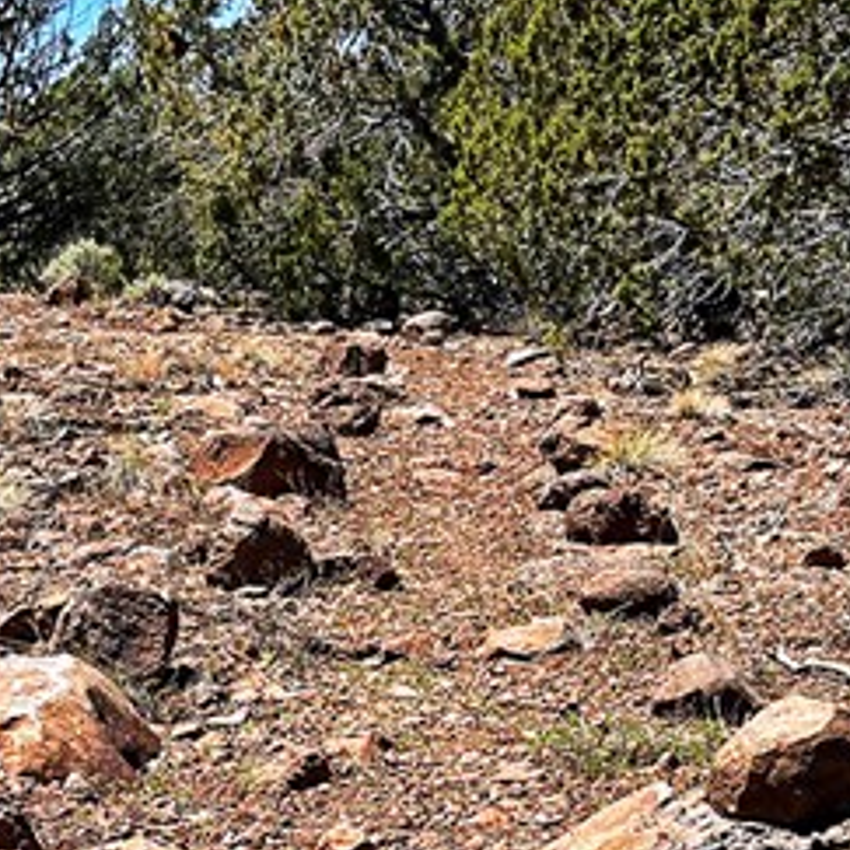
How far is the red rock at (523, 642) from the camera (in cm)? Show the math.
Endpoints: (483, 654), (573, 629)
Real size ≈ 31.2 cm
Size in the image = √((573 − 483)² + (654 − 629)²) = 93 px
Focal length ≈ 1920 px
Distance = focal length × real size ÷ size in the image = 1920 × 31.2 ÷ 93 = 644.1 cm
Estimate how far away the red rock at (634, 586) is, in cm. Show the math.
Endpoints: (577, 587), (679, 591)
Real size ≈ 35.7 cm
Size in the image = √((679 − 577)² + (591 − 587)²) = 102 px
Distance = focal length × real size ÷ size in the image = 1920 × 35.7 ÷ 102 = 672.0 cm
